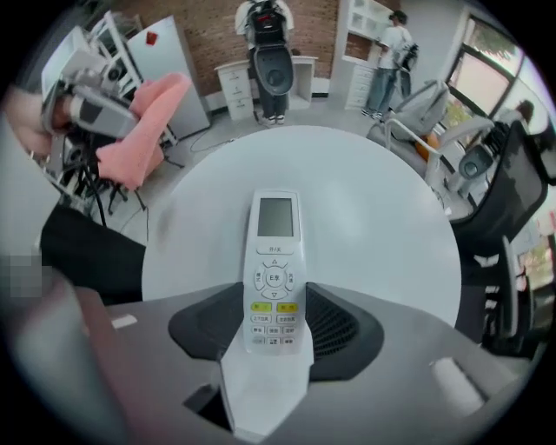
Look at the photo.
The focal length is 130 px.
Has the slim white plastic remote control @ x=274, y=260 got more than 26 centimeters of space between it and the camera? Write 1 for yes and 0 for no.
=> 0
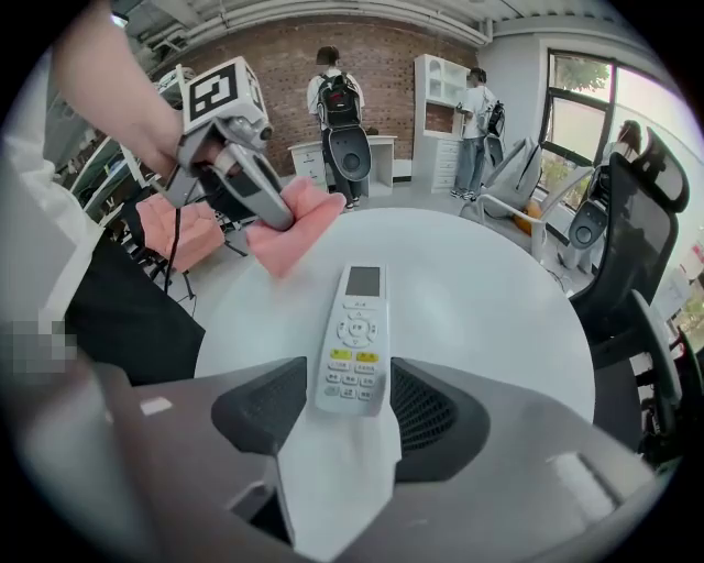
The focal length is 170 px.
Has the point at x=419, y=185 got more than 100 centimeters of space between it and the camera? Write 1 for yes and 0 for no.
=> 1
